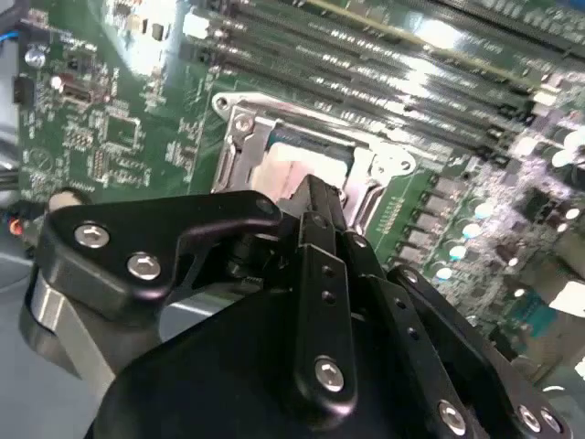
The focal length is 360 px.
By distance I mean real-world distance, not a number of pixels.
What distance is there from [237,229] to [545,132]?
6.00 inches

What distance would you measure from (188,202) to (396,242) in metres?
0.14

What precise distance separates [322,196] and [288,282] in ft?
0.19

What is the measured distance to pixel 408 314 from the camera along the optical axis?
91 millimetres

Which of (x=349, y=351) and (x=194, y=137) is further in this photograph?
(x=194, y=137)

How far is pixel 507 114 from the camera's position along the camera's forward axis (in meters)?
0.16

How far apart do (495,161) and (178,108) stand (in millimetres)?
157

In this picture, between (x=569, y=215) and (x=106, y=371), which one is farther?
(x=569, y=215)

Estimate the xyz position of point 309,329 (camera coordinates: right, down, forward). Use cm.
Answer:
(0.4, 2.2, 7.1)

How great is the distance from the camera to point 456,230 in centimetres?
19.3

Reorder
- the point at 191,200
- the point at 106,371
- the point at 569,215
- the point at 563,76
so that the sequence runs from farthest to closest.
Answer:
the point at 569,215, the point at 563,76, the point at 191,200, the point at 106,371

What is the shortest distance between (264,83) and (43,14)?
104 millimetres

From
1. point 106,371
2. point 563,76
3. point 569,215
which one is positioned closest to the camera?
point 106,371

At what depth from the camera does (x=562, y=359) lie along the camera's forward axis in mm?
199

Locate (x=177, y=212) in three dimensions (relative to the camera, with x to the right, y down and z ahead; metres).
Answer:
(-0.028, -0.001, 0.089)

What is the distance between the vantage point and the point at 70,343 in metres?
0.07

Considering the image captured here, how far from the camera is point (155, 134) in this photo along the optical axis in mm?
187

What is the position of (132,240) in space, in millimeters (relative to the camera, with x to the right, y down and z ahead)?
(-33, 5, 74)

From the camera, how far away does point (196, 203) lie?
0.315 ft

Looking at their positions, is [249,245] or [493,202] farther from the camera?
[493,202]

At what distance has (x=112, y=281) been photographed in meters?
0.06

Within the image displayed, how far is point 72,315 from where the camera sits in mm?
67

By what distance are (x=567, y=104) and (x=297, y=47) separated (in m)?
0.12
